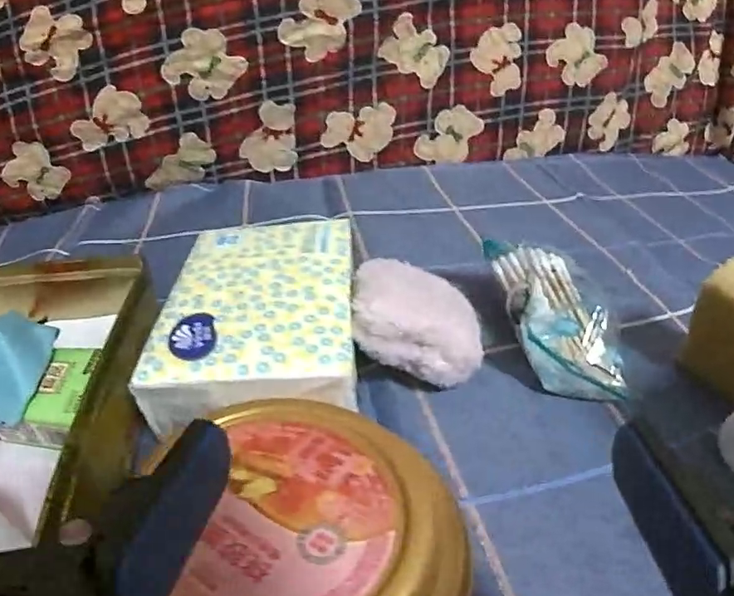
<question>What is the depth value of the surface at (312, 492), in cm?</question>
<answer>14.2 cm</answer>
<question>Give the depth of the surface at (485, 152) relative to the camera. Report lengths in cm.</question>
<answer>52.4 cm</answer>
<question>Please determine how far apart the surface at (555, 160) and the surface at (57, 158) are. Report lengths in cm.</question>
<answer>51.8 cm</answer>
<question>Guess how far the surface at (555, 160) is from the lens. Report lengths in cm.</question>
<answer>51.7 cm</answer>
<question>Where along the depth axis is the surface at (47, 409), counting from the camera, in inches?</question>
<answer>7.5 in</answer>
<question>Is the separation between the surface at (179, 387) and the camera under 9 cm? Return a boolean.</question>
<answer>False</answer>
